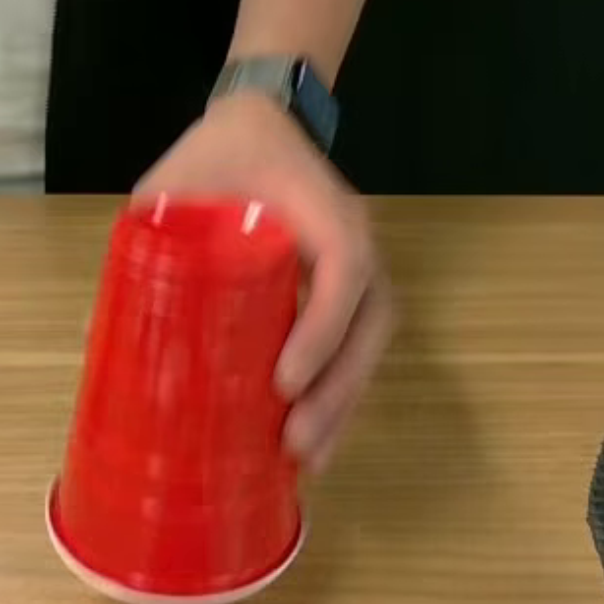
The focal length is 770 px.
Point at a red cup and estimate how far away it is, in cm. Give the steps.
Pixel: (176, 504)
Opposite edges: (77, 404), (286, 404)
Span in the image = 286 - 77 = 209 px
Actual span: about 7.1 cm
Depth = focal length * actual span / span in the image = 770 * 7.1 / 209 = 26.2 cm
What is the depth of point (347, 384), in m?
0.270
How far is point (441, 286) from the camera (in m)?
0.505
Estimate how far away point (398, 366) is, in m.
0.425
